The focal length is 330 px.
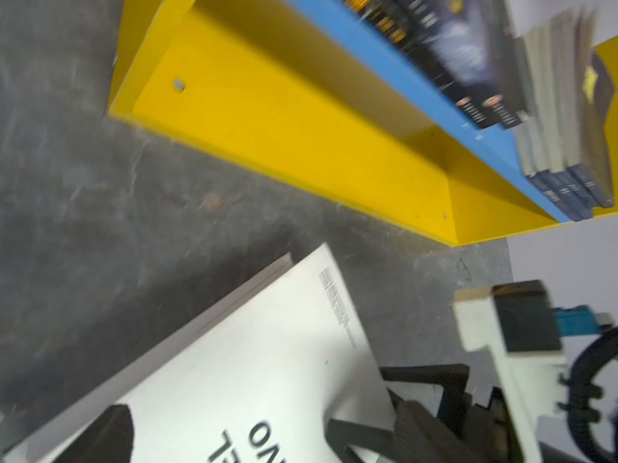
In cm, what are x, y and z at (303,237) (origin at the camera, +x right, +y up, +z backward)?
(-0.8, -0.5, -31.7)

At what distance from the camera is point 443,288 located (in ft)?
1.661

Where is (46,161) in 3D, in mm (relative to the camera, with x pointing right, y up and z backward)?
(-153, 38, -171)

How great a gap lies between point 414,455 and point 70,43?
0.887 feet

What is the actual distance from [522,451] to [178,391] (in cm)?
19.0

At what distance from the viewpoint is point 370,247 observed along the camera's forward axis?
15.59 inches

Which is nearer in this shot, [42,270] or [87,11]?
[42,270]

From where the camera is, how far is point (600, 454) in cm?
20.4

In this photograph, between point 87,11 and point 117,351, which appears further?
point 87,11

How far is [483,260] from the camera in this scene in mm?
645

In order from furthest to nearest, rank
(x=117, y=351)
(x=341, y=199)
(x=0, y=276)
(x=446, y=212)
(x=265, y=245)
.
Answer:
(x=446, y=212) > (x=341, y=199) > (x=265, y=245) > (x=117, y=351) > (x=0, y=276)

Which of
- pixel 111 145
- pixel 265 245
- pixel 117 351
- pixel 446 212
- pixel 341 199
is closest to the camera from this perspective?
pixel 117 351

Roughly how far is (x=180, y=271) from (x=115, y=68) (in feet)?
0.459

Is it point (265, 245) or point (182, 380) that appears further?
point (265, 245)

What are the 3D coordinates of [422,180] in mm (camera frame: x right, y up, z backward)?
(155, 68, -504)

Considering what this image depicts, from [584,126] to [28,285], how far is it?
1.445 feet

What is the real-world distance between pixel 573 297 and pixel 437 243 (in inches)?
14.48

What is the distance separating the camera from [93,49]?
20.6 centimetres

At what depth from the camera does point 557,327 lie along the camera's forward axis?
7.56 inches

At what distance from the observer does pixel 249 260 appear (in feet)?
0.869

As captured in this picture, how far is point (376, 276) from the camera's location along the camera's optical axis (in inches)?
15.42

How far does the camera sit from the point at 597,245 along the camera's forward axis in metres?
0.719

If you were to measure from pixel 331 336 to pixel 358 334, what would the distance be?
1.24 inches
